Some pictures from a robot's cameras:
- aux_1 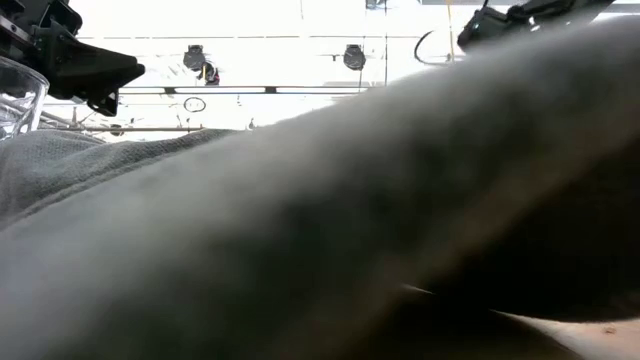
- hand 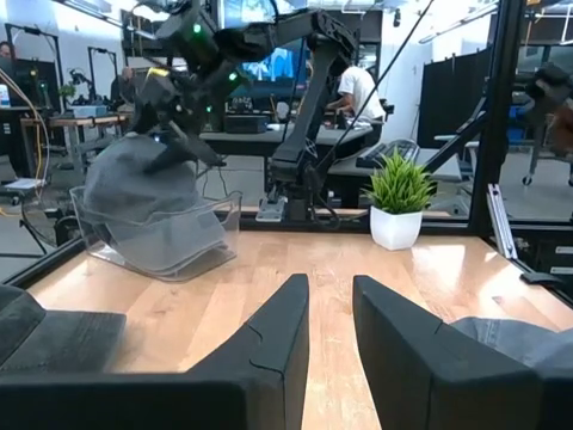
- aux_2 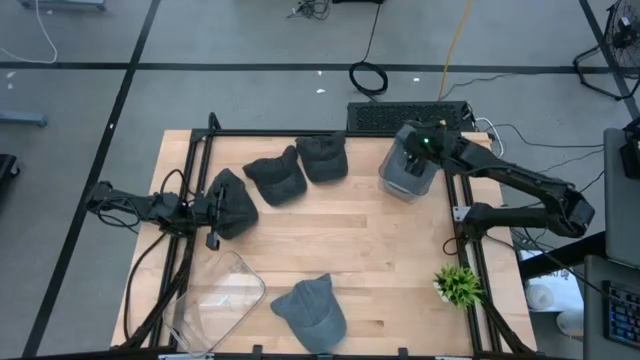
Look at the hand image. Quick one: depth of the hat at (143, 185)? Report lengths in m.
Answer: 0.567
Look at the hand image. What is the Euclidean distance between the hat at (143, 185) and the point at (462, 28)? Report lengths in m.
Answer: 4.509
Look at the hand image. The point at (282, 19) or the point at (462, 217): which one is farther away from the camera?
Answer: point at (462, 217)
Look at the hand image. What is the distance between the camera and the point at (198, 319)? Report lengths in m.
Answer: 0.463
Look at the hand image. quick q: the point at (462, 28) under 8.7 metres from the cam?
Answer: yep
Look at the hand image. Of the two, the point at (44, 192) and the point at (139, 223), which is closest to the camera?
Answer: point at (139, 223)
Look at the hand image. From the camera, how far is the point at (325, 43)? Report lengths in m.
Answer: 0.749
